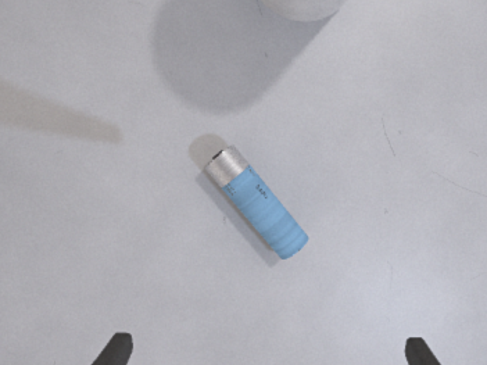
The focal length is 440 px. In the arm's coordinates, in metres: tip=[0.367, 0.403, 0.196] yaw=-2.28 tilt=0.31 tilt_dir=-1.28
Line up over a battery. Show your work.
Battery: at (257, 201)
Where the gripper would land: (231, 253)
Offset right in the image: about 0.012 m
Offset up in the image: about 0.033 m
Image right, in the arm's axes = (cos(yaw), sin(yaw)) = (cos(-2.28), sin(-2.28)) = (-0.651, -0.759)
Image up, in the arm's axes = (-sin(yaw), cos(yaw)) = (0.759, -0.651)
Move = offset right * image right + offset up * image up = 0.012 * (-0.651, -0.759) + 0.033 * (0.759, -0.651) = (0.017, -0.031) m
Target = tip + move = (0.367, 0.403) + (0.017, -0.031) = (0.384, 0.372) m
Length of the move = sqrt(0.017^2 + (-0.031)^2) = 0.035 m
Lined up to begin with (within 0.02 m)? 0.035 >= 0.02, so no
